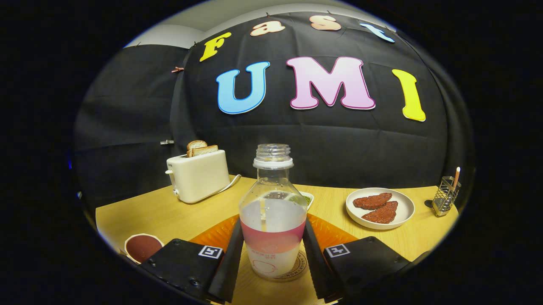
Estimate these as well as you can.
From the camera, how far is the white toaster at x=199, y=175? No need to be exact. The white toaster at x=199, y=175 lies at roughly 39 centimeters from the camera.
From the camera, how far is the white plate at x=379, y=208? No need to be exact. The white plate at x=379, y=208 lies at roughly 23 centimeters from the camera.
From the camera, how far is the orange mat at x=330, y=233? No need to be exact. The orange mat at x=330, y=233 lies at roughly 9 centimeters from the camera.
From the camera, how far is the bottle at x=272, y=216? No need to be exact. The bottle at x=272, y=216 lies at roughly 10 centimeters from the camera.
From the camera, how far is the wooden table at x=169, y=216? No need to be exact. The wooden table at x=169, y=216 lies at roughly 29 centimeters from the camera.
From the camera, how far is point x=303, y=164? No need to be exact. Point x=303, y=164 lies at roughly 54 centimeters from the camera.
